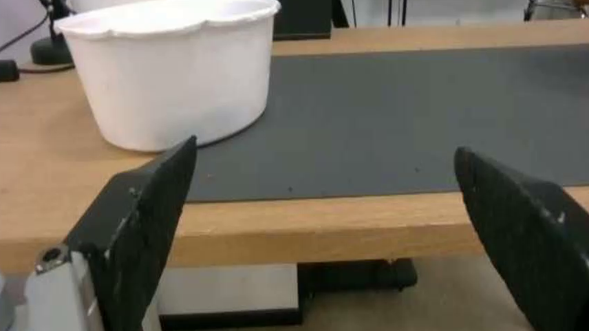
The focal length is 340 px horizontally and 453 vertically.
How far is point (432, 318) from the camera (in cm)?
118.3
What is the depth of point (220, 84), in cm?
32.2
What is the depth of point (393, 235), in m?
0.252
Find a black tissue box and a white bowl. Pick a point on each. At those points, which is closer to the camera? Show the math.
Black tissue box: pixel (304, 16), depth ≈ 72.2 cm
White bowl: pixel (173, 69), depth ≈ 29.7 cm
Depths: 29.7 < 72.2
Closer to the camera: white bowl
